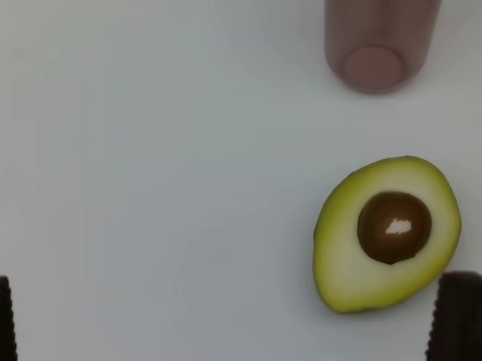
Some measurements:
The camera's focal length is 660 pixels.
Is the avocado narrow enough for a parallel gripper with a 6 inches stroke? yep
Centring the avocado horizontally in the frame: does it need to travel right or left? left
